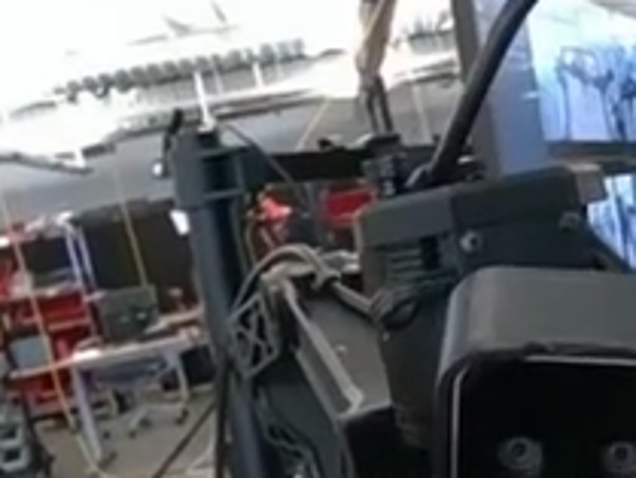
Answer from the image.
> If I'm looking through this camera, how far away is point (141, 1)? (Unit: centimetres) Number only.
508.7
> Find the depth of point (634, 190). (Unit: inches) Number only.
40.3
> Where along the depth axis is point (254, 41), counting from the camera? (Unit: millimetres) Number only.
5076
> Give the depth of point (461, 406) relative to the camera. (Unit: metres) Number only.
0.171
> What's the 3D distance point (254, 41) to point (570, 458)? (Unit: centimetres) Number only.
501.0
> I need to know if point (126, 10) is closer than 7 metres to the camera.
yes
